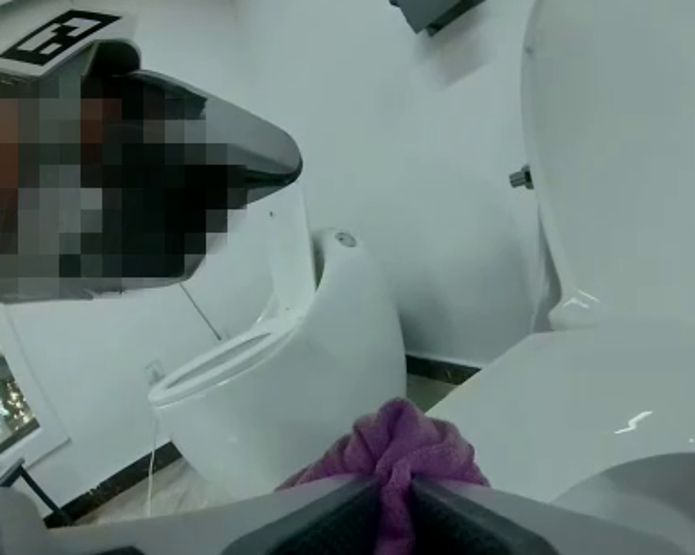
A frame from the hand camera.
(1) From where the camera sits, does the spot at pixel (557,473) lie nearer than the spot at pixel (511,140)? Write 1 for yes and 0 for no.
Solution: 1
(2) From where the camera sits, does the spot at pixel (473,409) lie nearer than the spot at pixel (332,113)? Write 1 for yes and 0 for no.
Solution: 1
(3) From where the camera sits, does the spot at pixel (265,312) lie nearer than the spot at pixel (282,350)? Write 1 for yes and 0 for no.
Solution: 0
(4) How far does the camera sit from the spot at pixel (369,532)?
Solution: Its depth is about 0.07 meters.
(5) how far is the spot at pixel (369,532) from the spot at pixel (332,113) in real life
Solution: Around 1.16 meters.
